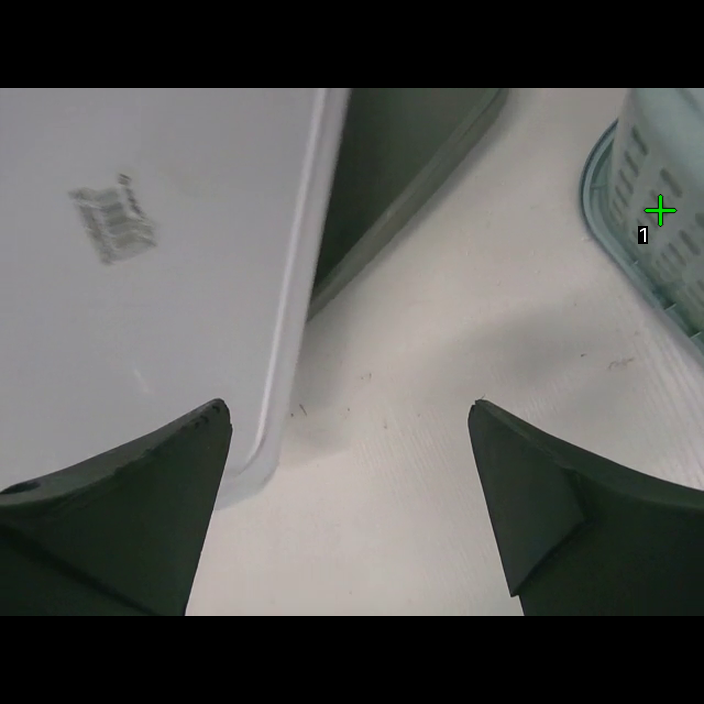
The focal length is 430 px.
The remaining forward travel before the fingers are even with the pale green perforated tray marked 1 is 9 centimetres.
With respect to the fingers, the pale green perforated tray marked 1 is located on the right.
